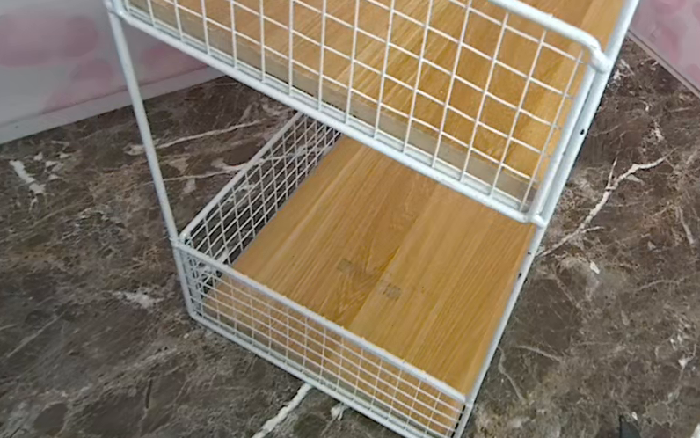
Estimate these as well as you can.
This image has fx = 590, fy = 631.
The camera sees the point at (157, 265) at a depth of 48.7 centimetres.
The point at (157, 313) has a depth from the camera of 46.6 centimetres.
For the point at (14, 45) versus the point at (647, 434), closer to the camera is the point at (647, 434).
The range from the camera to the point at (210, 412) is 43.0 centimetres.
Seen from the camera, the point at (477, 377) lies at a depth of 42.5 centimetres.
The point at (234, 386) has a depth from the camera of 43.8 centimetres.
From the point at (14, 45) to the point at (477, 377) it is 42.4 centimetres.
